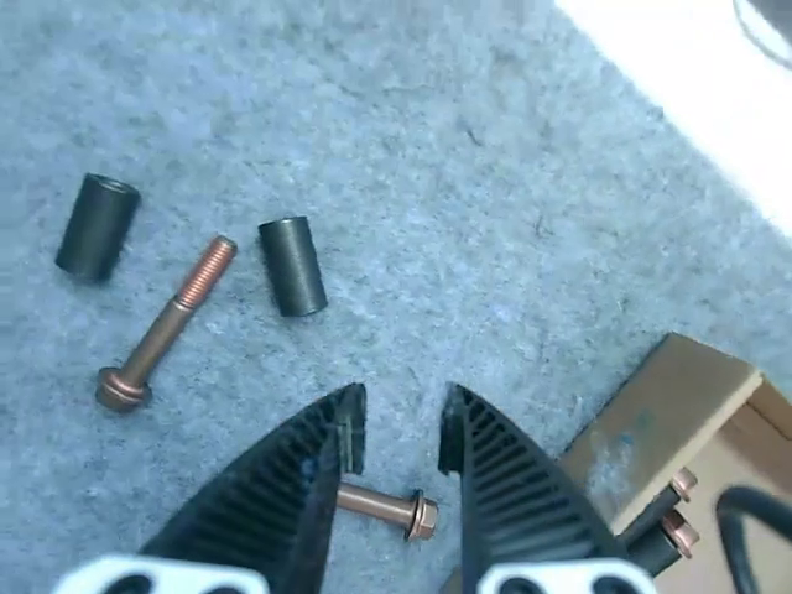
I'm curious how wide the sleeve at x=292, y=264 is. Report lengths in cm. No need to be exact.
2 centimeters
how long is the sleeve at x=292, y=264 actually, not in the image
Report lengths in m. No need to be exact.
0.04 meters
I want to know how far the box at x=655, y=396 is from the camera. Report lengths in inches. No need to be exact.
8 inches
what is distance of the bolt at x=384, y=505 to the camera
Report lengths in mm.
221 millimeters
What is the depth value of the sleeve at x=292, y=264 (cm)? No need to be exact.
20 centimeters
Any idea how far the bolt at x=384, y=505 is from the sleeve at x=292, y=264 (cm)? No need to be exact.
10 centimeters
